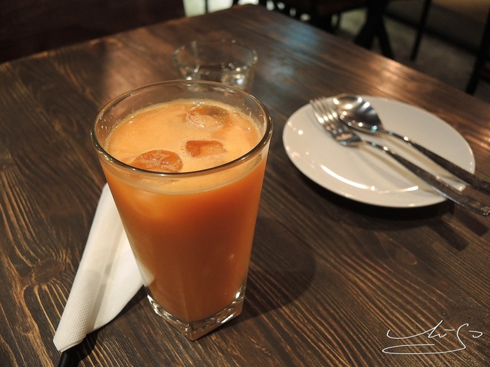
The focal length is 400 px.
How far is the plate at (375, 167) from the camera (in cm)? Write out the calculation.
Endpoints: (282, 129), (473, 170)
True span ≈ 20.2 cm
Apparent span = √((473 - 282)² + (170 - 129)²) = 195 px
Depth = focal length × true span / apparent span = 400 × 20.2 / 195 = 41.4 cm
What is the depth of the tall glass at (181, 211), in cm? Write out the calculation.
Endpoints: (189, 80), (189, 339)
True span ≈ 15.7 cm
Apparent span = 339 - 80 = 259 px
Depth = focal length × true span / apparent span = 400 × 15.7 / 259 = 24.2 cm
